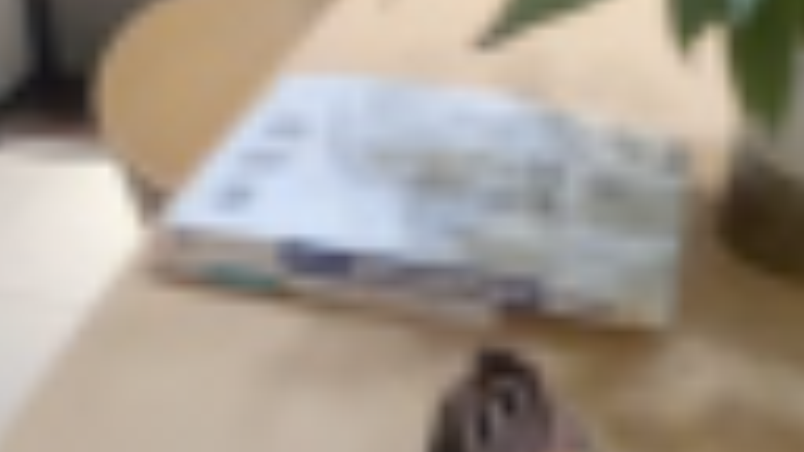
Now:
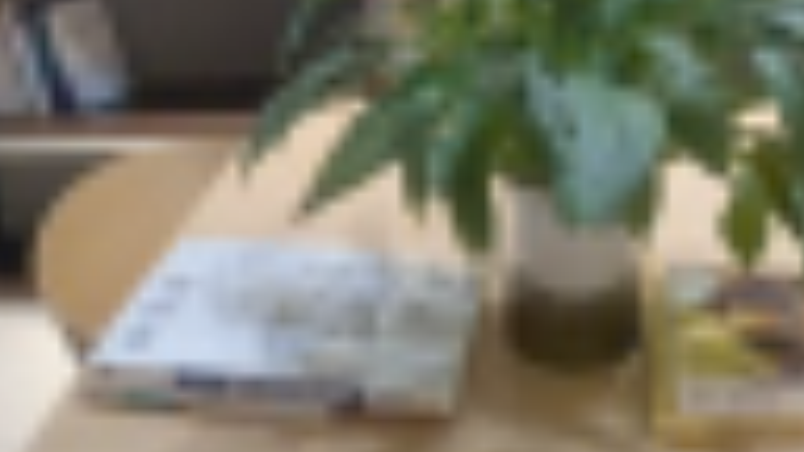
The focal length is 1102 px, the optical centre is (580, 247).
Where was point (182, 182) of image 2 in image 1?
[286, 8]
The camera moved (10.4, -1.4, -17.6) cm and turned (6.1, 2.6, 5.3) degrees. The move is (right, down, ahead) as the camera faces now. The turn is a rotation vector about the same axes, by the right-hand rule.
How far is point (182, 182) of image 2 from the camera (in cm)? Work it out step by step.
In image 1: (286, 8)
Lens distortion: too large to triangulate
Depth by eye ≈ 118.8 cm
